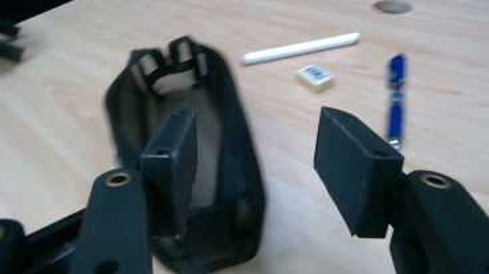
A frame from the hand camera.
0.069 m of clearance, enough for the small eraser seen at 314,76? yes
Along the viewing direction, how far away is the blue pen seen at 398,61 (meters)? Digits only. 0.300
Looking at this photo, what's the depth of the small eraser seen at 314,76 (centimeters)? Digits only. 29.3
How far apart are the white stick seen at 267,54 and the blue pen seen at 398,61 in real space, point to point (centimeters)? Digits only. 13.9
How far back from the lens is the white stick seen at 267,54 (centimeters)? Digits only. 33.8
